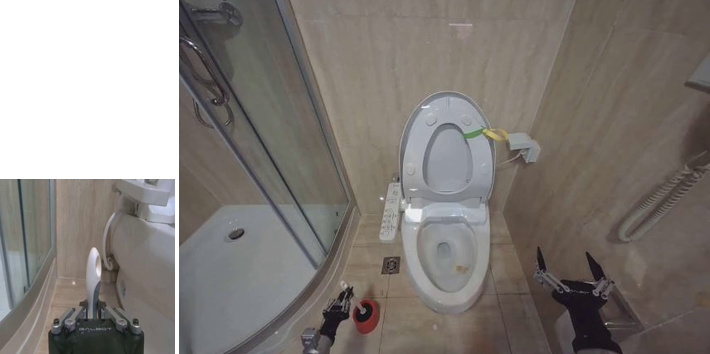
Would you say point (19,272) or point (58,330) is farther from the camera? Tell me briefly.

Point (19,272) is the farther one.

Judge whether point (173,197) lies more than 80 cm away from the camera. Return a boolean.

false

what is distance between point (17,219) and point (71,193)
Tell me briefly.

36.6 cm or so.

